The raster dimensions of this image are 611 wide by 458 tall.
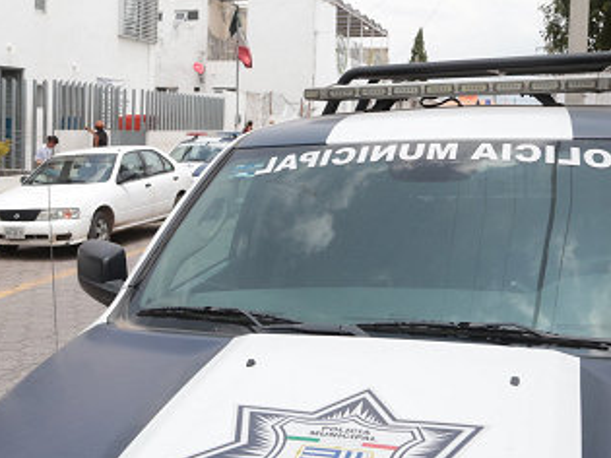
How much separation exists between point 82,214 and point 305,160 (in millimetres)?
9488

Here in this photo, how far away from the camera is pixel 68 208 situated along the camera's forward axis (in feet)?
39.4

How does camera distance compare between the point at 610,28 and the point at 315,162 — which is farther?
the point at 610,28

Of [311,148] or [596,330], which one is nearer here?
[596,330]

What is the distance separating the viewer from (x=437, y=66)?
14.6 ft

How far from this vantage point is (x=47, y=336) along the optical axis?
720 centimetres

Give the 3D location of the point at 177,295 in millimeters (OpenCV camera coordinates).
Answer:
(-391, 205, 2787)

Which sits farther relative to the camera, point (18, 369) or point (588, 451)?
point (18, 369)

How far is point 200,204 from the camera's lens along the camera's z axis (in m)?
3.14

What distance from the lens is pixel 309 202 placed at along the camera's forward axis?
9.73ft

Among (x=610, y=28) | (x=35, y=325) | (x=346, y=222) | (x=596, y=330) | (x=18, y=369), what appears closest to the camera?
(x=596, y=330)

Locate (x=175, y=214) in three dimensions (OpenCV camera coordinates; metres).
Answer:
(-0.45, -0.05, 3.13)

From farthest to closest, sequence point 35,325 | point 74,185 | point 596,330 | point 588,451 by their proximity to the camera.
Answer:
point 74,185 > point 35,325 > point 596,330 > point 588,451

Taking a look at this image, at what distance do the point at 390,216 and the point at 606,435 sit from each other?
1.05 m

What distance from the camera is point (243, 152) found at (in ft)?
10.7

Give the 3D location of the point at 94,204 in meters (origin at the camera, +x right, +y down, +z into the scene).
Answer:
(-2.90, -0.33, 12.36)

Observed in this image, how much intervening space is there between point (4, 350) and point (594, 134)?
509 cm

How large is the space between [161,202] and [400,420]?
12.7 meters

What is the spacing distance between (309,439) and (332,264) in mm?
947

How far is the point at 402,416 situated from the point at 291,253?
0.99 m

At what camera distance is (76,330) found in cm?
742

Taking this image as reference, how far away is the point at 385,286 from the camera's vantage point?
2638mm

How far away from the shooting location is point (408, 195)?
2.84m
